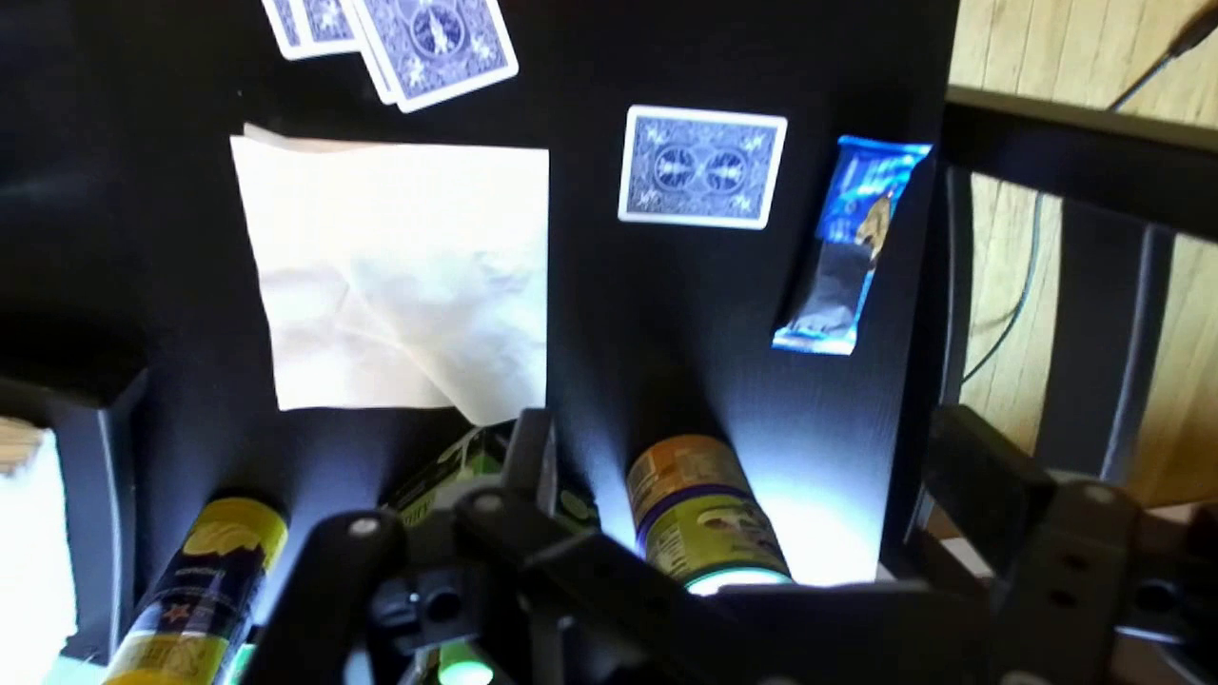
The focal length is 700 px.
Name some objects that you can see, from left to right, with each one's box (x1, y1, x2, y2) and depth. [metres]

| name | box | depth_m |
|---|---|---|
| yellow and blue canister | [103, 497, 287, 685] | 0.375 |
| white paper napkin | [231, 127, 548, 425] | 0.395 |
| blue playing card | [338, 0, 400, 105] | 0.341 |
| blue playing card | [354, 0, 518, 112] | 0.343 |
| blue playing card | [619, 106, 787, 229] | 0.391 |
| blue snack bar | [772, 136, 932, 355] | 0.392 |
| black wooden chair | [883, 88, 1218, 560] | 0.320 |

